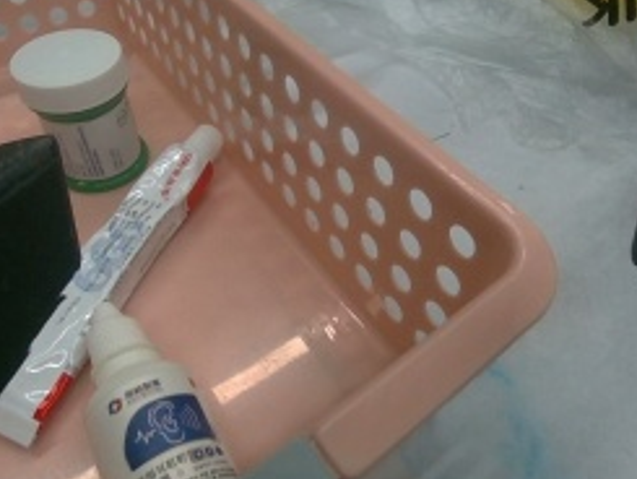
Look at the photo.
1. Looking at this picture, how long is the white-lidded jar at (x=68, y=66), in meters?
approx. 0.065 m
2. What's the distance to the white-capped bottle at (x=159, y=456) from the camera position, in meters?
approx. 0.137 m
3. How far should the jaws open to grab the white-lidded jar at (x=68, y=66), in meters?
approx. 0.032 m
